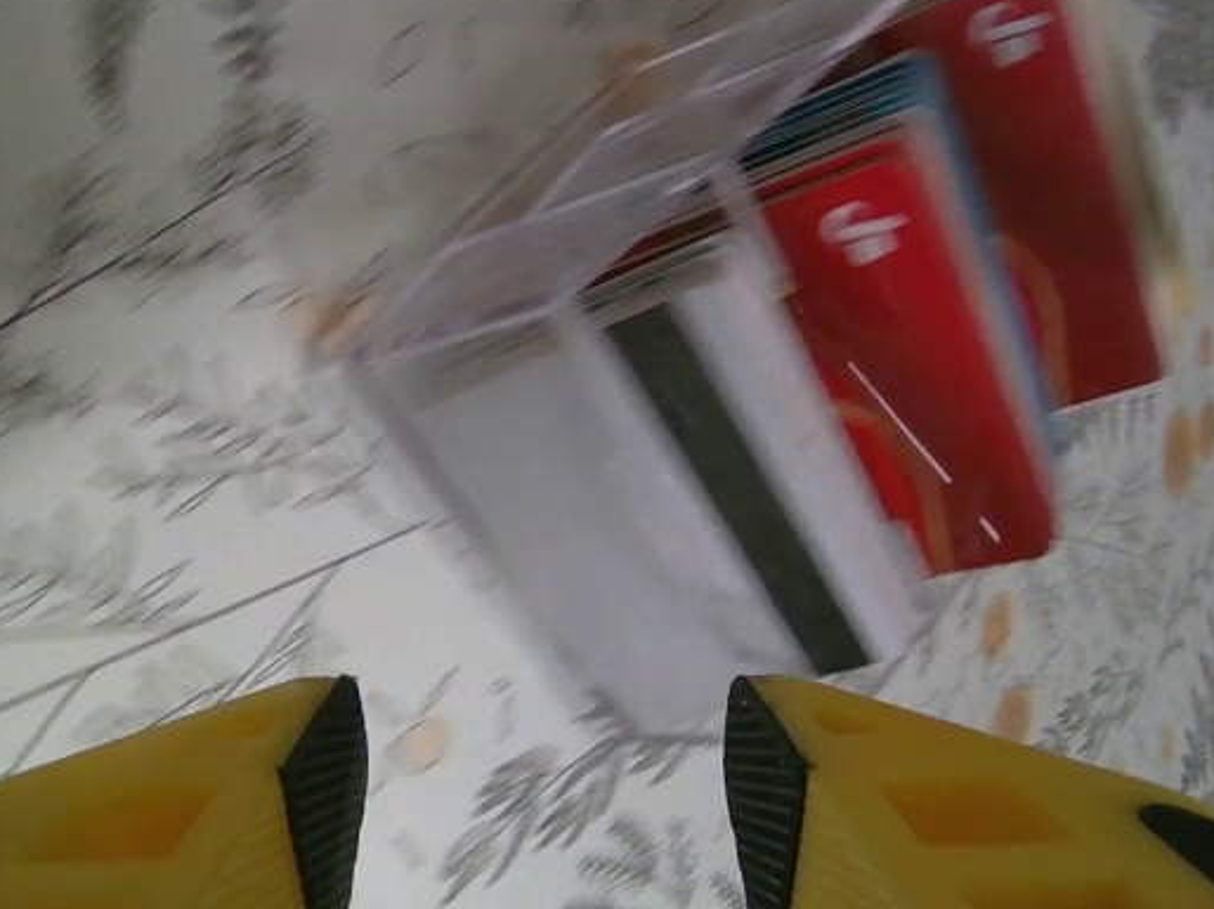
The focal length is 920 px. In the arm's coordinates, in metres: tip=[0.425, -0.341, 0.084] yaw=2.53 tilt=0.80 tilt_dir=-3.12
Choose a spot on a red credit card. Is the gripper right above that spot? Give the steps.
Red credit card: at (1004, 36)
Going straight down, the gripper lands at: (274, 597)
Gap right in the picture ≈ 0.092 m
Gap up in the picture ≈ 0.087 m
Picture right, in the arm's axes = (cos(yaw), sin(yaw)) = (cos(2.53), sin(2.53)) = (-0.819, 0.574)
Picture up, in the arm's axes = (-sin(yaw), cos(yaw)) = (-0.574, -0.819)
Move = gap right × picture right + gap up × picture up = 0.092 × (-0.819, 0.574) + 0.087 × (-0.574, -0.819) = (-0.125, -0.018) m
New position = tip + move = (0.425, -0.341) + (-0.125, -0.018) = (0.300, -0.359) m
Length of the move = √((-0.125)² + (-0.018)²) = 0.126 m
Lined up (within 0.02 m)? 0.126 ≥ 0.02, so no
